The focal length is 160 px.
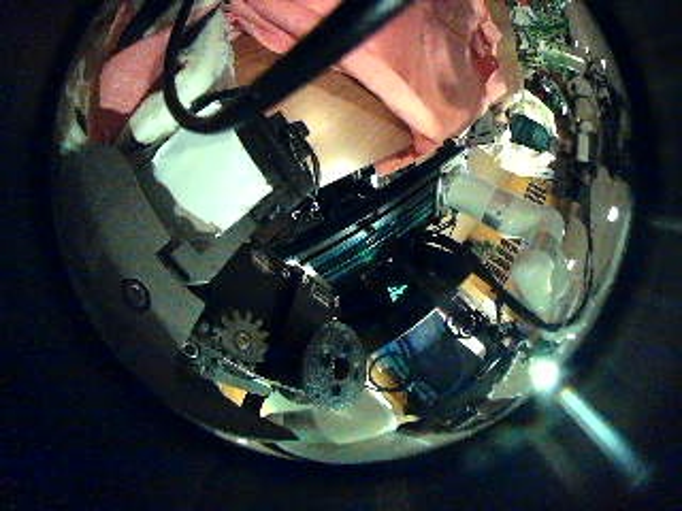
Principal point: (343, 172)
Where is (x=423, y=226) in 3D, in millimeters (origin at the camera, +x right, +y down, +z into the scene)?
(216, 148, 398)

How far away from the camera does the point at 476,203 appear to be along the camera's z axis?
28.5cm

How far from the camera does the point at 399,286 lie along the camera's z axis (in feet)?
1.12

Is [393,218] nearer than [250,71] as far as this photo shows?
No

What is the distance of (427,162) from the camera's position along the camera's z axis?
0.35 meters

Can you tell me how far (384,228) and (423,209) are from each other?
11.9cm

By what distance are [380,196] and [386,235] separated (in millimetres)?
95

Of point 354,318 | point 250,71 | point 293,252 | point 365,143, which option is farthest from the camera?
point 354,318

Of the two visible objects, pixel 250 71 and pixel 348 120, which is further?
pixel 348 120

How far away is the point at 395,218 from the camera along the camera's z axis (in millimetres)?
321

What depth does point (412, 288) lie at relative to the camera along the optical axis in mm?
315

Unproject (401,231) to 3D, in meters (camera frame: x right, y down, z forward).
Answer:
(0.136, 0.137, 0.352)

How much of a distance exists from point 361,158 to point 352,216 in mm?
153

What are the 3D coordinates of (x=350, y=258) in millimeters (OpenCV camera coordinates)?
(15, 177, 307)

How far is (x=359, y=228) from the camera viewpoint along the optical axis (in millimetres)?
288

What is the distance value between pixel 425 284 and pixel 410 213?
0.15 m

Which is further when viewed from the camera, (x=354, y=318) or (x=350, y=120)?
(x=354, y=318)

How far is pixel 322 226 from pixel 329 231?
0.02 meters

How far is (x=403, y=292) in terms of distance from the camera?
318 millimetres

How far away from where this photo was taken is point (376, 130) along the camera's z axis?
15.9 centimetres

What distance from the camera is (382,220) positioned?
0.30 m

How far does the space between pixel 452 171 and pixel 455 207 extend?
0.299ft

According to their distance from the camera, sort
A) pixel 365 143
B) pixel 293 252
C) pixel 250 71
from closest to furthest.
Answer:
pixel 250 71, pixel 365 143, pixel 293 252
